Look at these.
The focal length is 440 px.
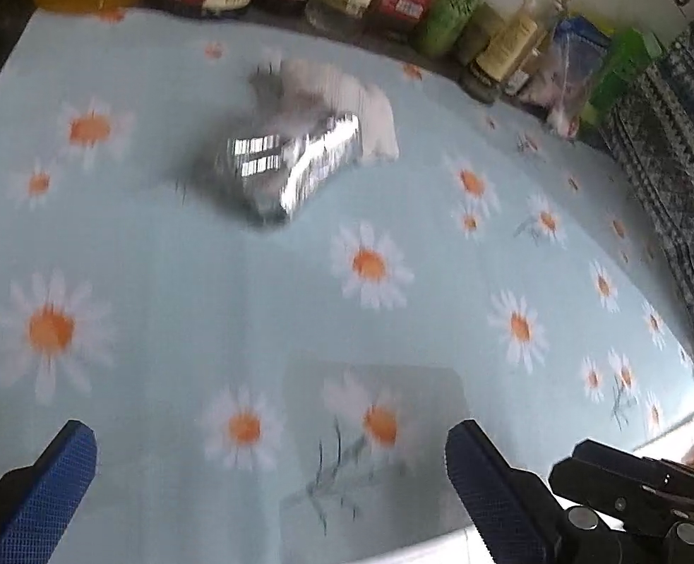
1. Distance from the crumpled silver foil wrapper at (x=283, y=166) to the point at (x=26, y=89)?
Best guess: 19.5 centimeters.
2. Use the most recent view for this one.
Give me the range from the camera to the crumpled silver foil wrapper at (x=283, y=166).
22.0 centimeters.
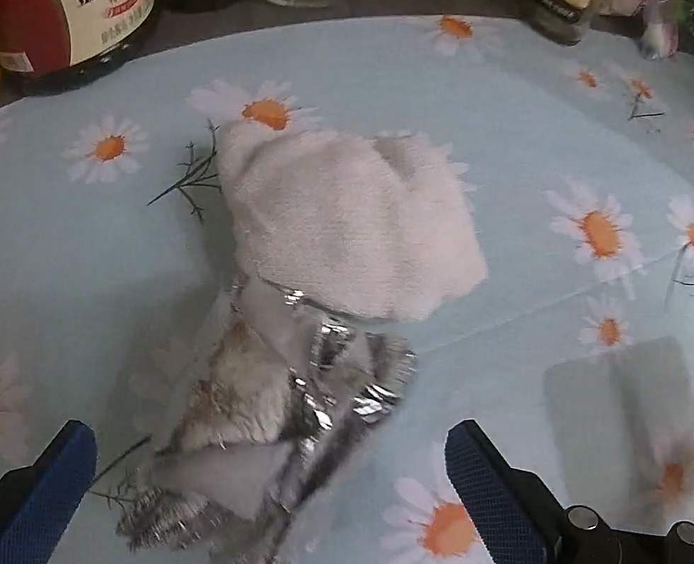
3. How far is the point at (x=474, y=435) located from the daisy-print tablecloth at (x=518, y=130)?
Close to 17.6 centimeters.
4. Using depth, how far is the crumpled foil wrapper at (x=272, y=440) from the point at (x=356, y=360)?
I'd say 2.7 centimeters.
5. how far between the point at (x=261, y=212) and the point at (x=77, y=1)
That's roughly 14.1 centimeters.
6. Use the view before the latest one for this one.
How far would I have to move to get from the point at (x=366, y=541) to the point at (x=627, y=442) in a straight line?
Roughly 29.3 centimeters.
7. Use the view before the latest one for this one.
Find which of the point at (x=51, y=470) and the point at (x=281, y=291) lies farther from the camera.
The point at (x=281, y=291) is deeper.
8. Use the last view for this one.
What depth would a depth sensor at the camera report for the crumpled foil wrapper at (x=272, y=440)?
The camera is 8.8 centimeters from the crumpled foil wrapper at (x=272, y=440).
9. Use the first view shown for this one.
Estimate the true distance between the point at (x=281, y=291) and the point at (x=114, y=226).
Roughly 9.8 centimeters.
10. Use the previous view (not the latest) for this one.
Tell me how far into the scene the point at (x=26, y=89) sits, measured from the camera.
21.7 centimeters or so.
